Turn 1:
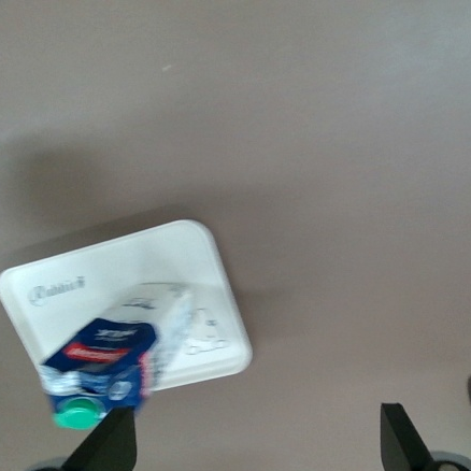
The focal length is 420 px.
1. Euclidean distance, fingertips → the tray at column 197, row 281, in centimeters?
37.7
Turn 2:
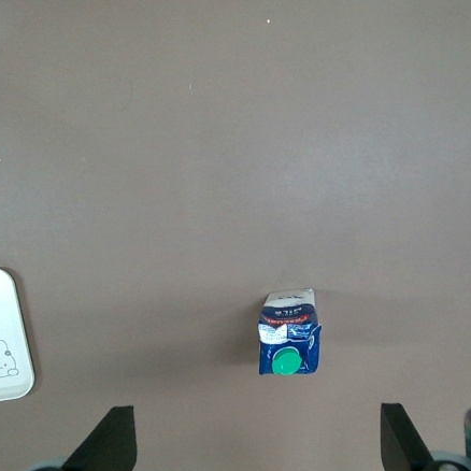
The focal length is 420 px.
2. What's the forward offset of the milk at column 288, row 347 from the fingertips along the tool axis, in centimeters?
32.9
